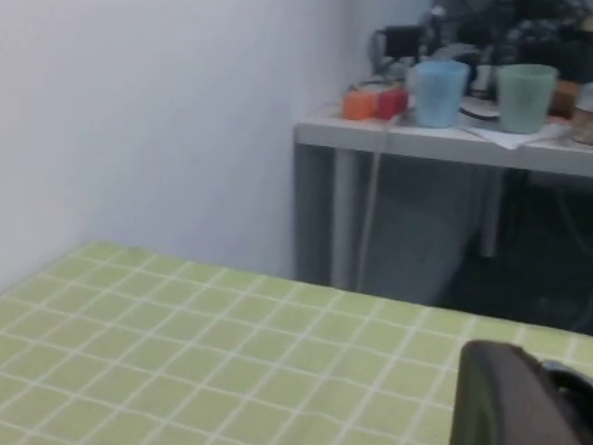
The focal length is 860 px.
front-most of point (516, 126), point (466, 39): Point (516, 126)
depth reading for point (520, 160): 116.4cm
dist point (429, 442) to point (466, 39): 110.1cm
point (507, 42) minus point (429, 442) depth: 82.5cm
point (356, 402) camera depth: 62.0cm
